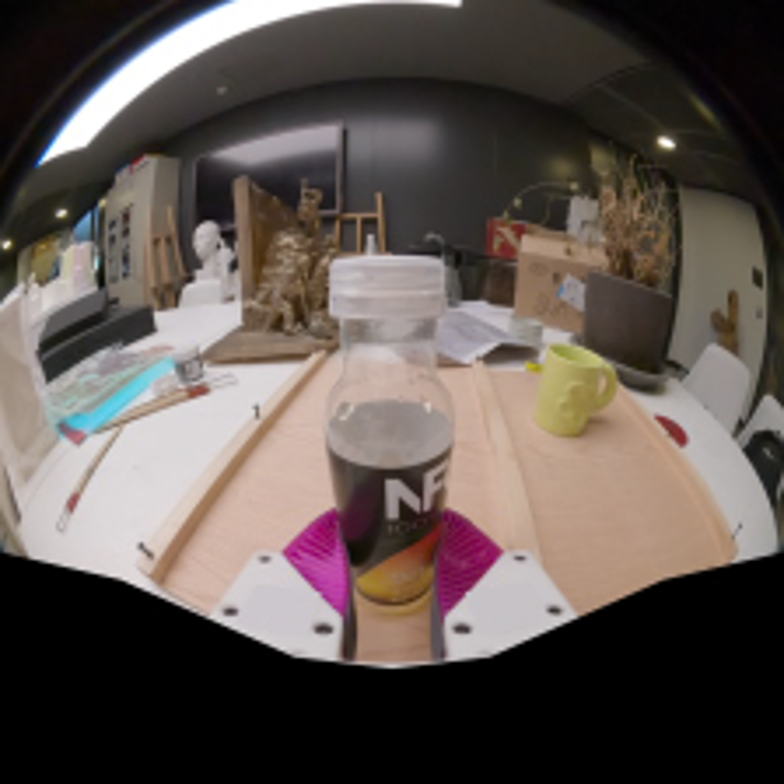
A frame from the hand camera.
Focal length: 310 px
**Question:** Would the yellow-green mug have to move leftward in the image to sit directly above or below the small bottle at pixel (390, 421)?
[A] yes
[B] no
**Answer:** A

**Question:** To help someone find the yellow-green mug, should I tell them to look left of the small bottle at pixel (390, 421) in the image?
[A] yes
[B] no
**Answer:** B

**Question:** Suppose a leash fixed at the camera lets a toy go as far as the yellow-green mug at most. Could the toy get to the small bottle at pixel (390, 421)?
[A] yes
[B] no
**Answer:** A

